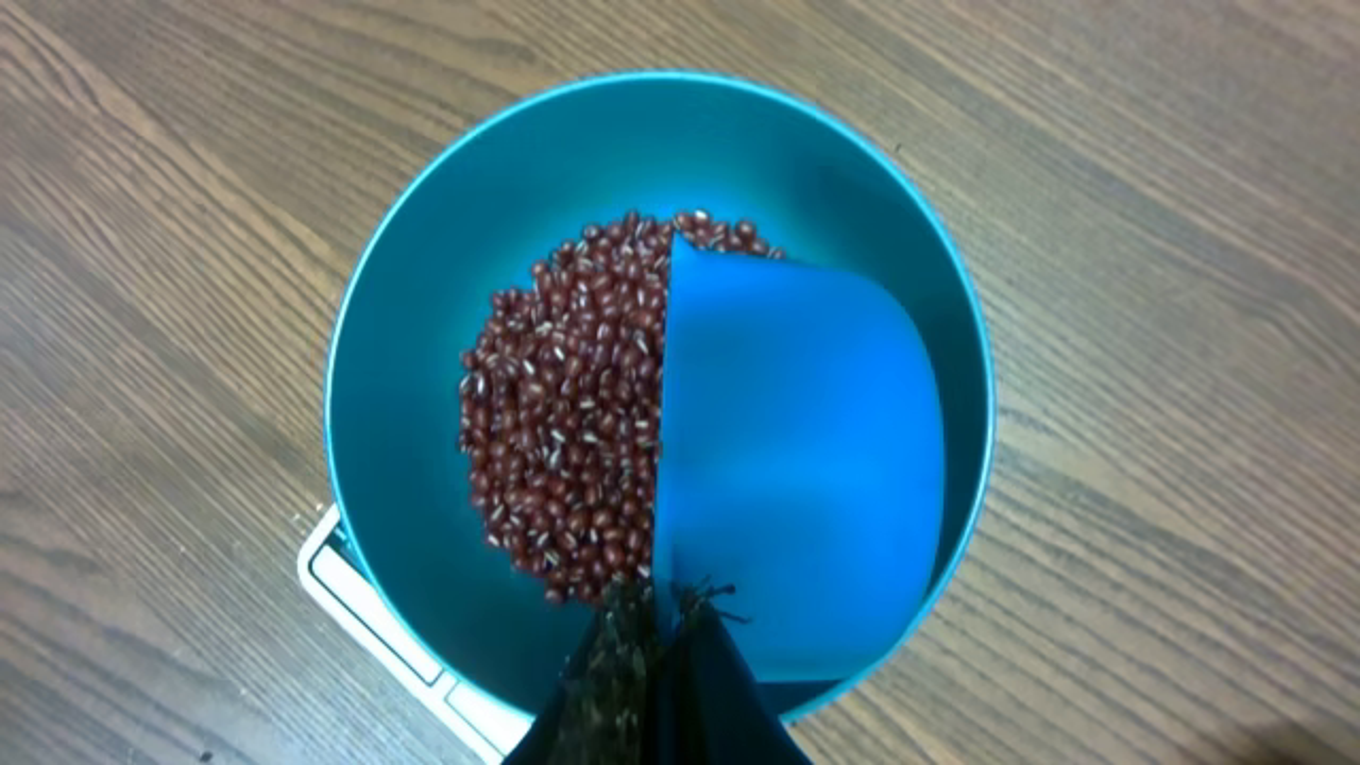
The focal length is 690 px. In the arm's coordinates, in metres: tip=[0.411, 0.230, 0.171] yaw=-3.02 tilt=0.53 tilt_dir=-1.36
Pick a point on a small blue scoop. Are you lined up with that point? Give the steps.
Small blue scoop: at (797, 468)
Spot straight below the gripper: (700, 512)
Offset right in the picture ≈ 0.018 m
Offset up in the picture ≈ 0.023 m
Picture right, in the arm's axes = (cos(yaw), sin(yaw)) = (cos(-3.02), sin(-3.02)) = (-0.993, -0.121)
Picture up, in the arm's axes = (-sin(yaw), cos(yaw)) = (0.121, -0.993)
Move = offset right * picture right + offset up * picture up = 0.018 * (-0.993, -0.121) + 0.023 * (0.121, -0.993) = (-0.015, -0.025) m
Goal = tip + move = (0.411, 0.230) + (-0.015, -0.025) = (0.396, 0.205) m
Length of the move = sqrt((-0.015)^2 + (-0.025)^2) = 0.029 m
Lined up (within 0.02 m)? 0.029 >= 0.02, so no
